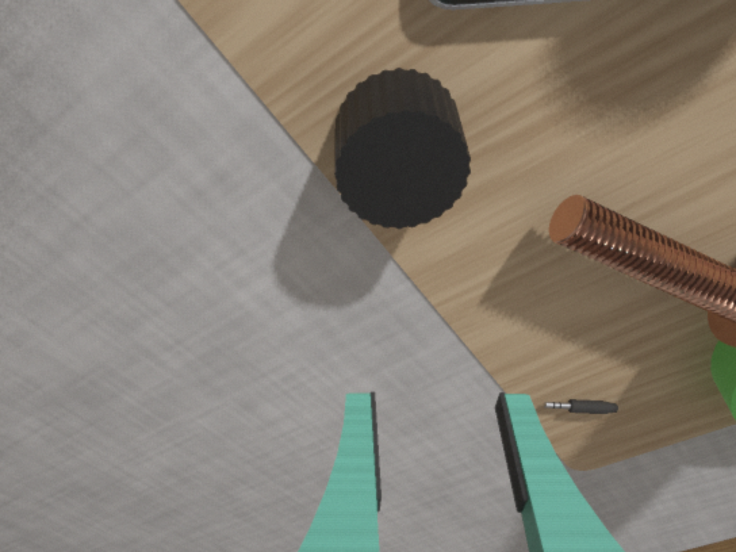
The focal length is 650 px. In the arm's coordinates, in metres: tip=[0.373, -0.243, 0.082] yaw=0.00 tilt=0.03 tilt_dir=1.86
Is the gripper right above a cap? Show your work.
Cap: at (399, 149)
Spot straight below the gripper: (405, 177)
Offset right in the picture: about -0.003 m
Offset up in the picture: about 0.011 m
Picture right, in the arm's axes = (cos(yaw), sin(yaw)) = (cos(0.00), sin(0.00)) = (1.000, 0.000)
Picture up, in the arm's axes = (-sin(yaw), cos(yaw)) = (0.000, 1.000)
Move = offset right * picture right + offset up * picture up = -0.003 * (1.000, 0.000) + 0.011 * (0.000, 1.000) = (-0.003, 0.011) m
Target = tip + move = (0.373, -0.243) + (-0.003, 0.011) = (0.370, -0.232) m
Distance to move = sqrt((-0.003)^2 + 0.011^2) = 0.011 m
Lined up (within 0.02 m)? 0.011 < 0.02, so yes
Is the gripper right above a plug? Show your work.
Plug: at (585, 406)
Spot straight below the gripper: (405, 177)
Offset right in the picture: about 0.110 m
Offset up in the picture: about -0.154 m
Picture right, in the arm's axes = (cos(yaw), sin(yaw)) = (cos(0.00), sin(0.00)) = (1.000, 0.000)
Picture up, in the arm's axes = (-sin(yaw), cos(yaw)) = (0.000, 1.000)
Move = offset right * picture right + offset up * picture up = 0.110 * (1.000, 0.000) + (-0.154) * (0.000, 1.000) = (0.110, -0.154) m
Target = tip + move = (0.373, -0.243) + (0.110, -0.154) = (0.483, -0.397) m
Distance to move = sqrt(0.110^2 + (-0.154)^2) = 0.189 m
Lined up (within 0.02 m)? 0.189 >= 0.02, so no
